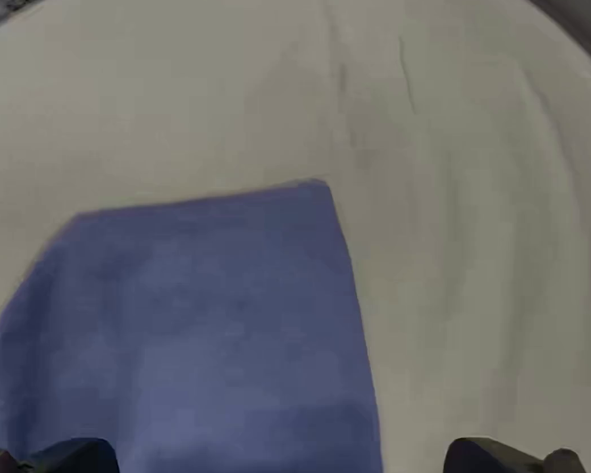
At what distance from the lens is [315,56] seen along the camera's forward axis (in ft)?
0.773

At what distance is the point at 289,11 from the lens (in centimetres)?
26.7

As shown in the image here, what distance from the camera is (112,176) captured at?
243 millimetres

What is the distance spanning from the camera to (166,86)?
24.2 centimetres

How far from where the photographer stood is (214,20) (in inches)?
10.74
